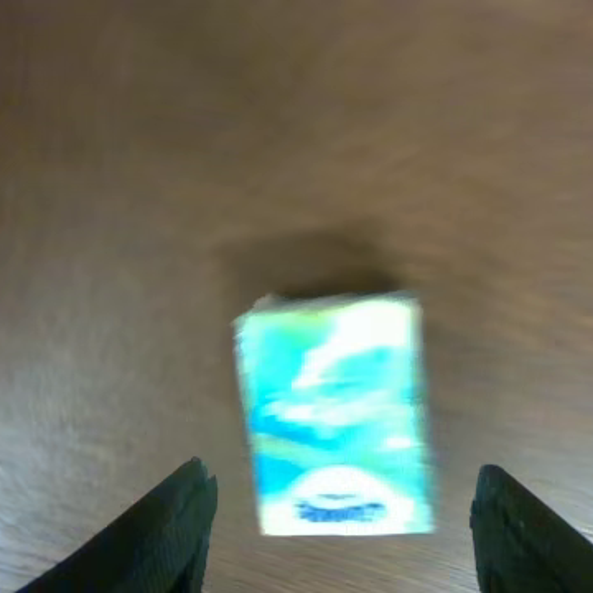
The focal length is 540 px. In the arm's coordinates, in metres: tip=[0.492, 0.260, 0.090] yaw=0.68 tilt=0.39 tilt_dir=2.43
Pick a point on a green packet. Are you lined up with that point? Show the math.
Green packet: pixel (368, 384)
Going straight down, the gripper lands at: (351, 423)
Offset right in the picture ≈ 0.005 m
Offset up in the picture ≈ 0.010 m
Picture right, in the arm's axes = (cos(yaw), sin(yaw)) = (cos(0.68), sin(0.68)) = (0.778, 0.629)
Picture up, in the arm's axes = (-sin(yaw), cos(yaw)) = (-0.629, 0.778)
Move = offset right × picture right + offset up × picture up = 0.005 × (0.778, 0.629) + 0.010 × (-0.629, 0.778) = (-0.002, 0.011) m
Target = tip + move = (0.492, 0.260) + (-0.002, 0.011) = (0.490, 0.271) m
Distance to move = √((-0.002)² + 0.011²) = 0.011 m
Lined up (within 0.02 m)? 0.011 < 0.02, so yes
